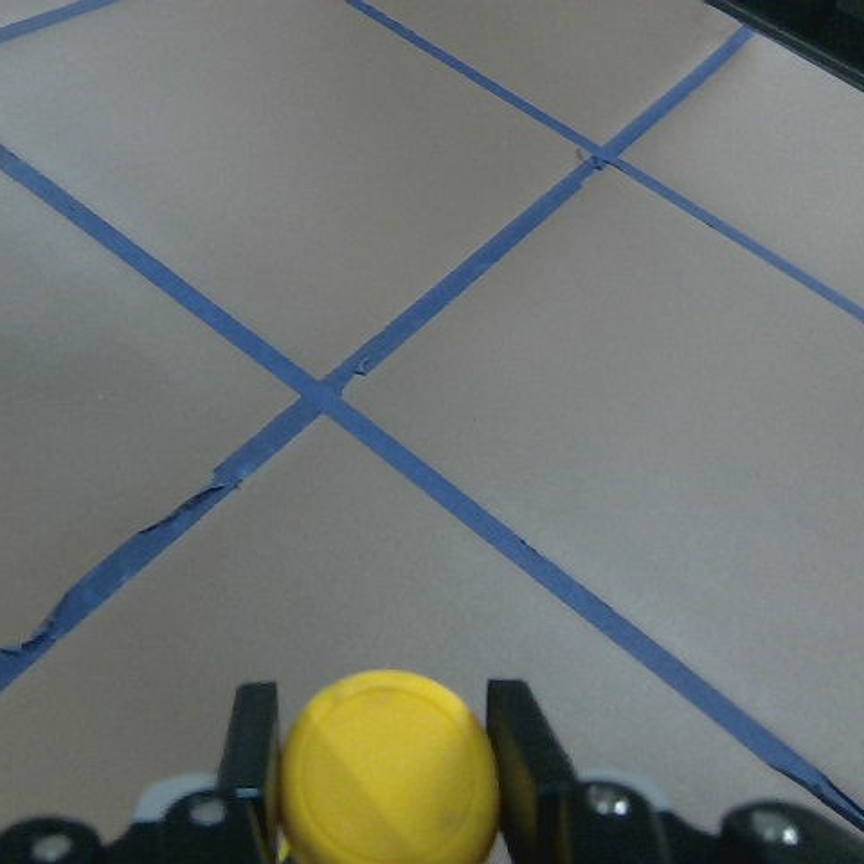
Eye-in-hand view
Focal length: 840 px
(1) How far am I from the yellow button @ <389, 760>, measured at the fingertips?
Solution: Approximately 3.3 cm.
